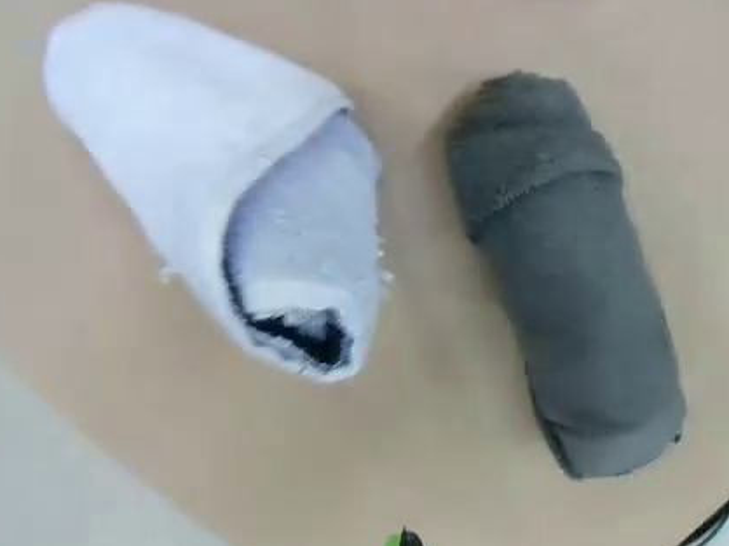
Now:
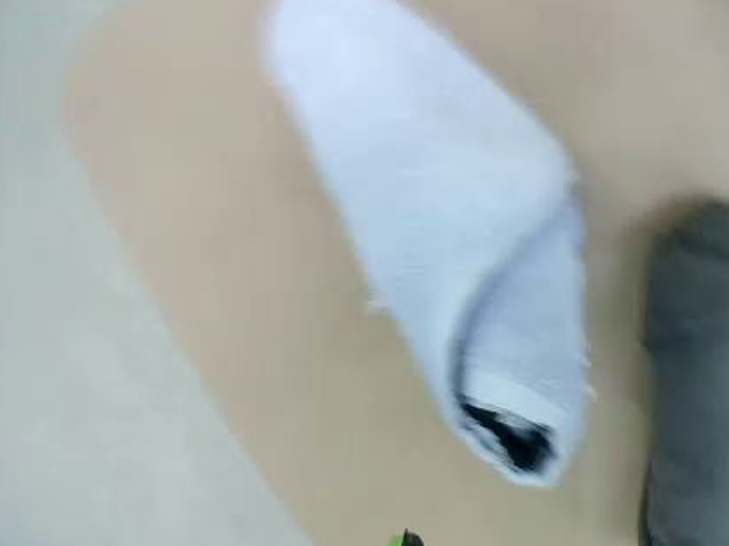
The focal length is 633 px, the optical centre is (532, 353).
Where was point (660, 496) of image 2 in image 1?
[540, 378]
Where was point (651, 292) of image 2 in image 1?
[457, 185]
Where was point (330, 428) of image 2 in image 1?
[222, 432]
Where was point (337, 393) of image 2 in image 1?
[215, 396]
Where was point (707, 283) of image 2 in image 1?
[501, 155]
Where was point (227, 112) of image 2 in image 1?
[31, 173]
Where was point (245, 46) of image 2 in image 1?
[27, 107]
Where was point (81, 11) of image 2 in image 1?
out of view
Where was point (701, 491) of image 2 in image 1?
[576, 357]
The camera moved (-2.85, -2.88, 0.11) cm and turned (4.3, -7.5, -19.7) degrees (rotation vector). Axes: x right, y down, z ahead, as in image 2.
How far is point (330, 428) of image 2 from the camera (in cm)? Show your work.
Match in image 1: (222, 432)
Lens distortion: too large to triangulate
Depth by eye ≈ 36.6 cm
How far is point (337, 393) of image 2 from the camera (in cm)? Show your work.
Match in image 1: (215, 396)
Lens distortion: too large to triangulate
Depth by eye ≈ 35.9 cm
